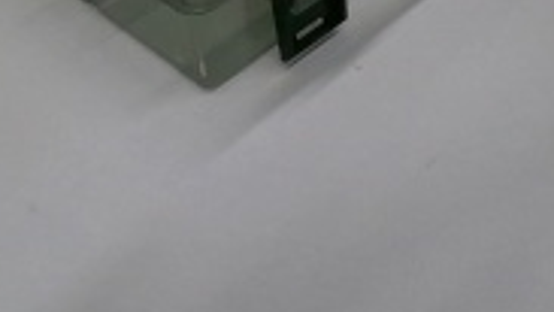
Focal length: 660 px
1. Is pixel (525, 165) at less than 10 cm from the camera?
No
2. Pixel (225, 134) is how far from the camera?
19.8 cm.
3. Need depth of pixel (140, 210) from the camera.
I'd estimate 18.1 cm.
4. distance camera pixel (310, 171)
The depth is 18.7 cm.
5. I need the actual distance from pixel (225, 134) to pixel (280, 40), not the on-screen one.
~3.3 cm
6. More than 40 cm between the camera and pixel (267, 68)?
No
